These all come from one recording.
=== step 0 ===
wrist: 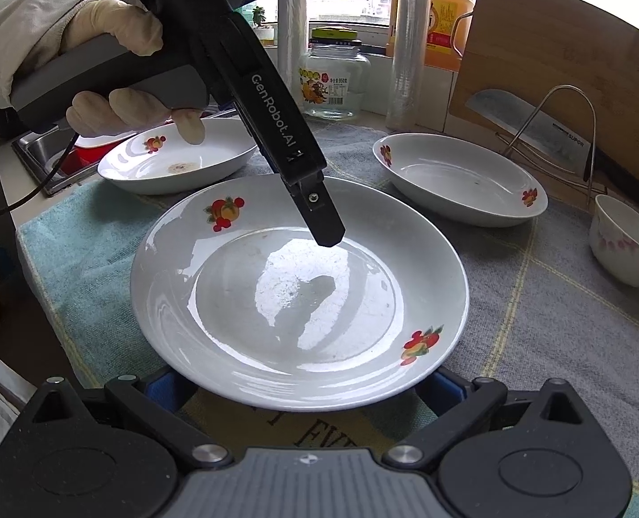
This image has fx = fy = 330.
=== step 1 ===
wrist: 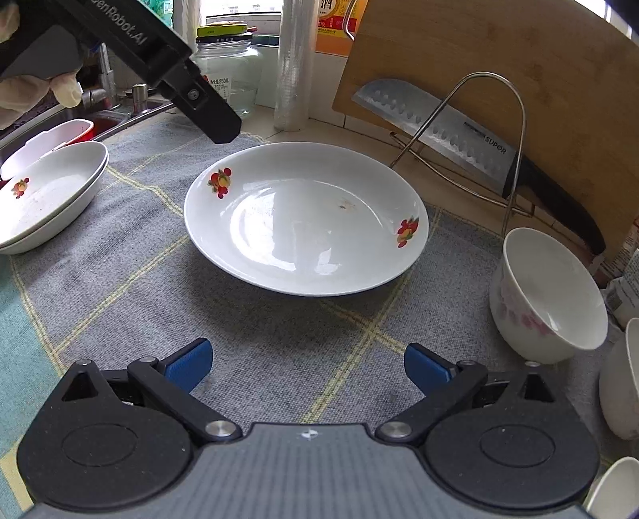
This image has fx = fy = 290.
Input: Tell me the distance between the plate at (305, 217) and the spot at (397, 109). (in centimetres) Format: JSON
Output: {"answer_cm": 15.0}
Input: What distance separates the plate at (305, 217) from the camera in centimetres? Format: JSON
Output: {"answer_cm": 24.0}
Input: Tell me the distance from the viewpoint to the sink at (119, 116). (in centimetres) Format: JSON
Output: {"answer_cm": 42.8}
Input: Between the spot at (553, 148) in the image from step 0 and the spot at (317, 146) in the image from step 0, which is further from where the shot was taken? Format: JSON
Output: {"answer": "spot at (553, 148) in the image from step 0"}
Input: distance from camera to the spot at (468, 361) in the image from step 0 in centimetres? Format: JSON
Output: {"answer_cm": 16.5}
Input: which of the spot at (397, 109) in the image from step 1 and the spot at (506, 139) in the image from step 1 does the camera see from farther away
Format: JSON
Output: {"answer": "spot at (397, 109) in the image from step 1"}
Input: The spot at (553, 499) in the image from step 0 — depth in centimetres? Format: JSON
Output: {"answer_cm": 3.4}
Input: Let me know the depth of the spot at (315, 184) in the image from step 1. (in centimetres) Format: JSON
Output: {"answer_cm": 26.8}
